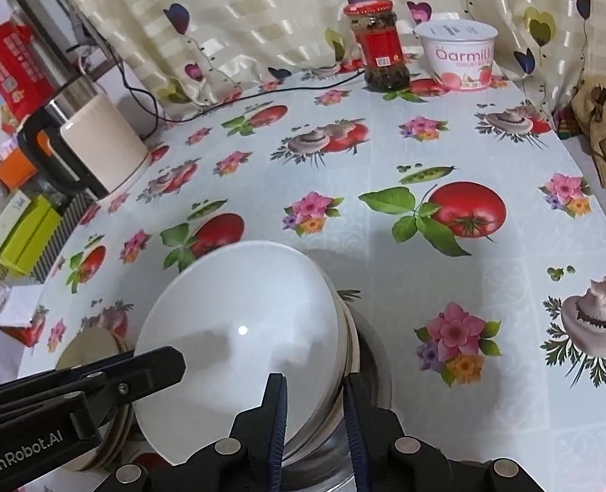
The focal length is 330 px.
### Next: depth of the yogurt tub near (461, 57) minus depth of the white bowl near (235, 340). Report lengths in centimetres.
15.8 cm

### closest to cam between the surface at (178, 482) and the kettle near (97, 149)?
the surface at (178, 482)

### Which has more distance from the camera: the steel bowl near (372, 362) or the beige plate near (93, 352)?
the beige plate

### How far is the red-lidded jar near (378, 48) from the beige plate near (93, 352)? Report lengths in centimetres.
48.9 cm

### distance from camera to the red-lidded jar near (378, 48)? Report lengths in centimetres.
37.3 cm

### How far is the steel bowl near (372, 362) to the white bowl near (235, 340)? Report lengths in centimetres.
7.8 cm

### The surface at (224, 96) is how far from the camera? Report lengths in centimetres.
62.3 cm

